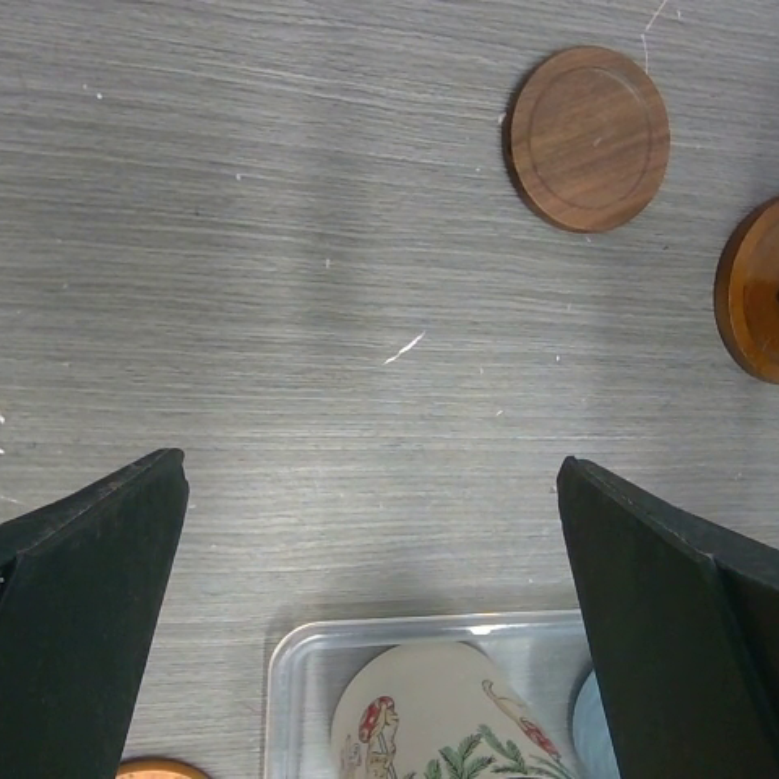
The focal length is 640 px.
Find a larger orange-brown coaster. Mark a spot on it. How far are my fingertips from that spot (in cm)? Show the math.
Where the fingertips would meet: at (370, 465), depth ≈ 14.9 cm
Larger orange-brown coaster: at (586, 137), depth ≈ 31.6 cm
Ahead = object depth - fingertip depth = 31.6 - 14.9 = 16.7 cm
Right of the fingertips ≈ 10.5 cm
Down from the fingertips ≈ -14.4 cm
Total distance = √(ahead² + right² + down²) = √(16.7² + 10.5² + (-14.4)²) = 24.4 cm
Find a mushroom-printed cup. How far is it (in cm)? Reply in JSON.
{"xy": [429, 713], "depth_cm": 27.6}
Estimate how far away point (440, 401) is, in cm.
32.4
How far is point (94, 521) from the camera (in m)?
0.102
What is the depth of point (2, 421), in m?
0.280
